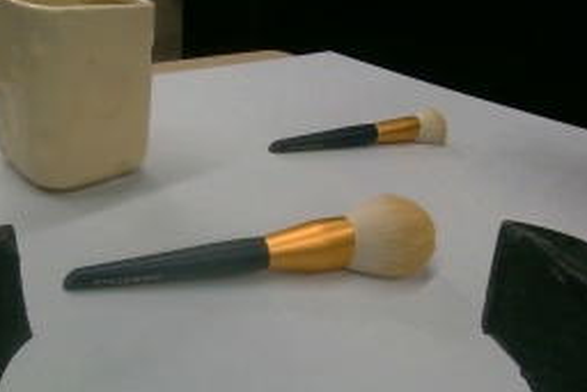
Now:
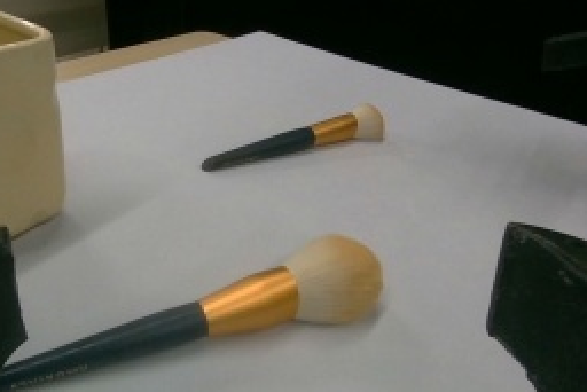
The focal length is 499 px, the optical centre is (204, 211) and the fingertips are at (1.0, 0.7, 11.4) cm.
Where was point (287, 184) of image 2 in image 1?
[349, 169]
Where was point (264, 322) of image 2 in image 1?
[321, 264]
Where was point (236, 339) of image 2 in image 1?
[294, 277]
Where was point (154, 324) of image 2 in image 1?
[222, 249]
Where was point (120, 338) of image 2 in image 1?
[192, 255]
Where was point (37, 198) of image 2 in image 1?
[126, 149]
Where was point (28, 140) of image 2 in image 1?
[124, 93]
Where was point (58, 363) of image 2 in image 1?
[136, 269]
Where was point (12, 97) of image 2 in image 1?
[117, 51]
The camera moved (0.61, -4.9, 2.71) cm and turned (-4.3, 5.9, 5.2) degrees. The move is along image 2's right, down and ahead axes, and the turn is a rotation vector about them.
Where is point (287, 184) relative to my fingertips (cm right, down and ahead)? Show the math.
In image 1: (349, 169)
Lens distortion: small
Corrected for the turn = (349, 169) rotated by (4.3, -5.9, -5.2) degrees = (290, 122)
Shift in y = 122 - 184 = -62 px
Pixels from centre = 122 - 211 = -89 px
Depth = (focal length * move down - pixels from centre * move ahead) / shift = (499 * (-4.9) - (-89) * 2.71) / (-62) = (-2445.1 - (-241.19)) / (-62) = -2203.91 / (-62) = 35.5 cm
Right of the camera = (x - centre x) * depth / focal length = (287 - 204) * 35.5 / 499 = 5.9 cm
Down from the camera = (y - centre y) * depth / focal length = (184 - 211) * 35.5 / 499 = -1.9 cm
From the fingertips = (right, down, depth) - fingertips = (5.9, -1.9, 35.5) - (1.0, 0.7, 11.4) = (4.9, -2.6, 24.1) cm
Would closing now pinch that exact spot? no
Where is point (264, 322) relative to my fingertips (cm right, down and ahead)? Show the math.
In image 1: (321, 264)
Lens distortion: small
Corrected for the turn = (321, 264) rotated by (4.3, -5.9, -5.2) degrees = (270, 217)
Shift in y = 217 - 322 = -105 px
Pixels from centre = 217 - 211 = 6 px
Depth = (focal length * move down - pixels from centre * move ahead) / shift = (499 * (-4.9) - 6 * 2.71) / (-105) = (-2445.1 - 16.26) / (-105) = -2461.36 / (-105) = 23.4 cm
Right of the camera = (x - centre x) * depth / focal length = (264 - 204) * 23.4 / 499 = 2.8 cm
Down from the camera = (y - centre y) * depth / focal length = (322 - 211) * 23.4 / 499 = 5.2 cm
From the fingertips = (right, down, depth) - fingertips = (2.8, 5.2, 23.4) - (1.0, 0.7, 11.4) = (1.8, 4.5, 12.0) cm
Would closing now pinch that exact spot? no
